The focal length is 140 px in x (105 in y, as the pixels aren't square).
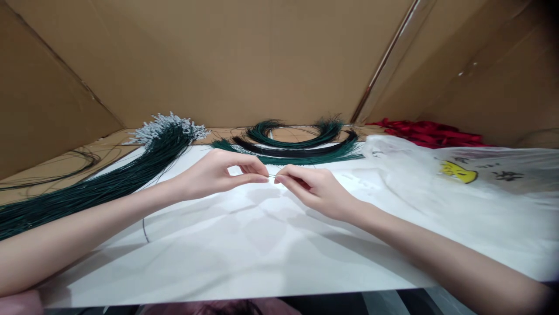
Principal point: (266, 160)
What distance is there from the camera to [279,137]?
1.634ft

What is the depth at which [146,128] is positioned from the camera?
440 millimetres

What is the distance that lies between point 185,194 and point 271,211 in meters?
0.149

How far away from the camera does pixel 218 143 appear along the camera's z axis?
0.452 meters

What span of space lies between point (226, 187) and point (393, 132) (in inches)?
25.63

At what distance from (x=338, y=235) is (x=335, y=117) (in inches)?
20.34

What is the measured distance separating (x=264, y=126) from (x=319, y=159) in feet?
0.865

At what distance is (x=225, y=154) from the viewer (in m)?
0.156

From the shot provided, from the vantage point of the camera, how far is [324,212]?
6.45 inches

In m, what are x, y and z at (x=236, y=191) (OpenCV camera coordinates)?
(-0.061, 0.084, 0.278)

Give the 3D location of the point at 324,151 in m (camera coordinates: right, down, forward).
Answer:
(0.171, -0.037, 0.409)

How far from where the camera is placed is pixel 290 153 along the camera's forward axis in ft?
1.305

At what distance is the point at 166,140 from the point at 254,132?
0.267 metres

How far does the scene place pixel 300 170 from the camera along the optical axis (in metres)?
0.177

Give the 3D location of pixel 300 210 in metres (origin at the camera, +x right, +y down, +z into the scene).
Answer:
(0.059, 0.118, 0.241)

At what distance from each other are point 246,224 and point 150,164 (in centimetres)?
28.4

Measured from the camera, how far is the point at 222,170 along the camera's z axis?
0.157 m

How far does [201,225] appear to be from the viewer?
220 millimetres
